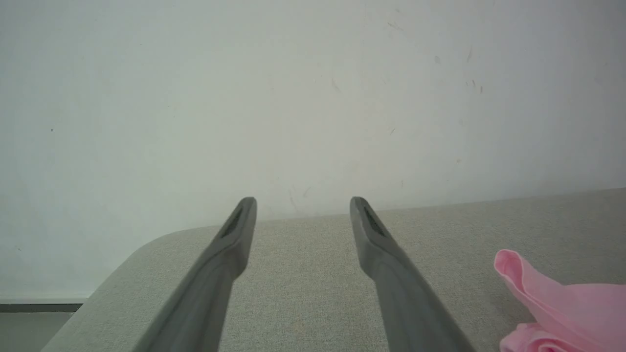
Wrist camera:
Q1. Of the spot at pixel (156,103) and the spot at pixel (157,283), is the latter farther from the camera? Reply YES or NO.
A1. NO

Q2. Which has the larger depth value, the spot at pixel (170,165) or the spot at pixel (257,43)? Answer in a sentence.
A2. The farther one is the spot at pixel (170,165).

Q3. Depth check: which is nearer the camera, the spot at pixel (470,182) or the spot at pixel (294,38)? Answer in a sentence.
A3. The spot at pixel (294,38) is the nearer one.

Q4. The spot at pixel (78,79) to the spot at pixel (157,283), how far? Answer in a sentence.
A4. I'd say 44.2cm.

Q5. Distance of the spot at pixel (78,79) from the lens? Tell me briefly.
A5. 44.5cm or so.

